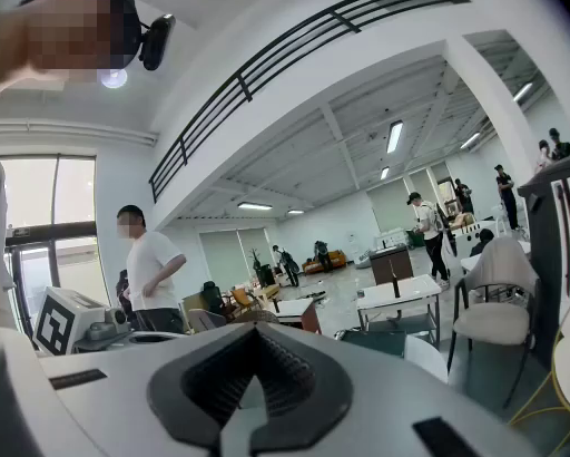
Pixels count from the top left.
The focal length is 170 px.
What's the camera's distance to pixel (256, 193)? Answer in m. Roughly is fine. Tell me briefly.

Pixel (256, 193) sits 3.9 m from the camera.

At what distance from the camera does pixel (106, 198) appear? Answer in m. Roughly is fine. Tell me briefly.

Relative to the camera, pixel (106, 198) sits at a depth of 2.3 m.

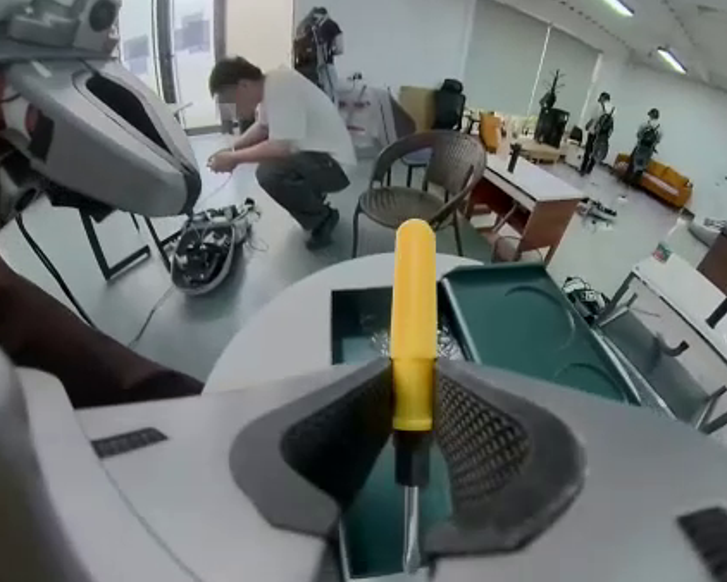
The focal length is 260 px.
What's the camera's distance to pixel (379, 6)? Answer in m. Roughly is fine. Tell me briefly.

Pixel (379, 6) sits 2.0 m from the camera.

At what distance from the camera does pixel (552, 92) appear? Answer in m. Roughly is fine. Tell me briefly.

Relative to the camera, pixel (552, 92) sits at a depth of 2.9 m.

